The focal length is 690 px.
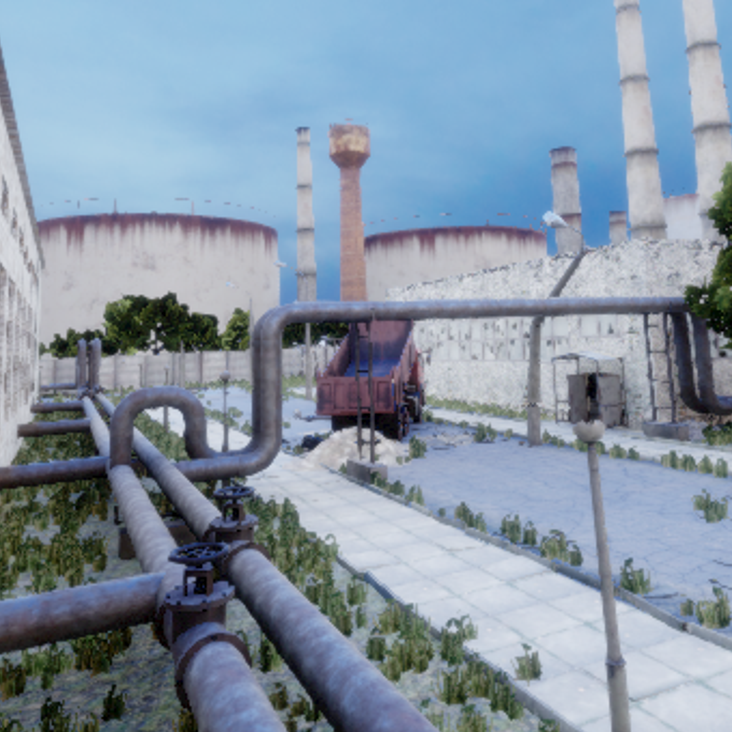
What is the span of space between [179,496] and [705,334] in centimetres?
2058

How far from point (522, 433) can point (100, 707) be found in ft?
75.0

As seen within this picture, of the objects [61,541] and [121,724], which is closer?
[121,724]

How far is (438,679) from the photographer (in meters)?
8.94

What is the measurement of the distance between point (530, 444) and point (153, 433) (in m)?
18.4

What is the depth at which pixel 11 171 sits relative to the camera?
76.4 feet

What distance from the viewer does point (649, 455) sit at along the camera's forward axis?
23131 mm

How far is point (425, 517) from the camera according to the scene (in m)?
17.2

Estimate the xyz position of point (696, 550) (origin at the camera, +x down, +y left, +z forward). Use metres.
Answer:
(3.37, -6.34, 13.58)

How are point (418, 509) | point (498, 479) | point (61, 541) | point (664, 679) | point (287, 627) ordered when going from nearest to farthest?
point (287, 627) → point (664, 679) → point (61, 541) → point (418, 509) → point (498, 479)

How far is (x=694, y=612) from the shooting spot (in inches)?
426

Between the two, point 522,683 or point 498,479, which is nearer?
point 522,683

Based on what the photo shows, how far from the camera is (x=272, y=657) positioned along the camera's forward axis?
10.0 meters

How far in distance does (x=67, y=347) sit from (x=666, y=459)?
6801 cm

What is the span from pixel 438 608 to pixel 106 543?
7.92 metres

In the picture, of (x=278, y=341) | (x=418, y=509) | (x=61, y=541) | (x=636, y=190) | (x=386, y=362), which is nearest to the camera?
(x=61, y=541)

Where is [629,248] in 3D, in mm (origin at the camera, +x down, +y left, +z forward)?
(-5141, -11435, 28538)

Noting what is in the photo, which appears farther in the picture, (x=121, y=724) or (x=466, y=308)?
(x=466, y=308)

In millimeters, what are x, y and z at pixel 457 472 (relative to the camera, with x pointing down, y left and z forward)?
(3116, -2969, 22456)

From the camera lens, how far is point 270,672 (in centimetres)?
997

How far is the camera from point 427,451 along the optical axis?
87.8ft

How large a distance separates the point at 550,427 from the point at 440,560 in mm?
18872

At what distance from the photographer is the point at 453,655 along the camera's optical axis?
976cm
